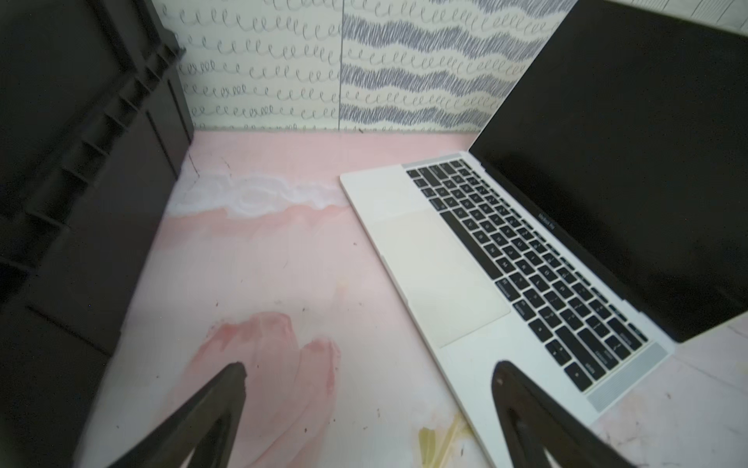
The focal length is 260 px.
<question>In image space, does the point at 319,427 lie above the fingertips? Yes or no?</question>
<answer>No.</answer>
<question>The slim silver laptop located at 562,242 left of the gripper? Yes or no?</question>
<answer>No</answer>
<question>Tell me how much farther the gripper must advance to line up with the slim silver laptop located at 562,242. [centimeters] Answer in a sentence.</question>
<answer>The fingertips would come level with the slim silver laptop located at 562,242 after a forward move of 20.7cm.</answer>
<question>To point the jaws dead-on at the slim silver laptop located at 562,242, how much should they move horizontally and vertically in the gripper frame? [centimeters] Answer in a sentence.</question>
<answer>The sideways and vertical offset from the gripper's axis to the slim silver laptop located at 562,242 is 22.8cm right and 6.7cm down.</answer>
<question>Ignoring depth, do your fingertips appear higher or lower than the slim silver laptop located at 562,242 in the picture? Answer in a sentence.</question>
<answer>The fingertips are lower in the picture.</answer>
